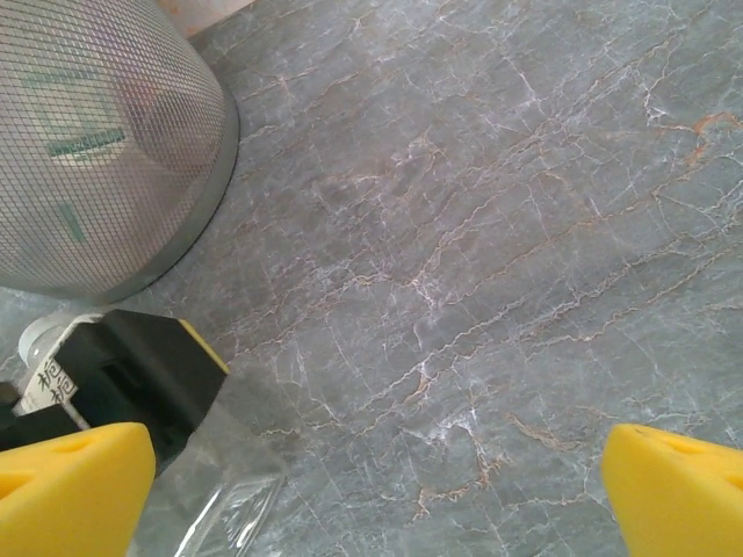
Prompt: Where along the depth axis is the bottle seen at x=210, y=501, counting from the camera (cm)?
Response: 24.1

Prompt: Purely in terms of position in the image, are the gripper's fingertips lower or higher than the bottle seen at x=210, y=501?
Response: Higher

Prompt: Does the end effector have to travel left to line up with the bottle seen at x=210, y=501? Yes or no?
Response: Yes

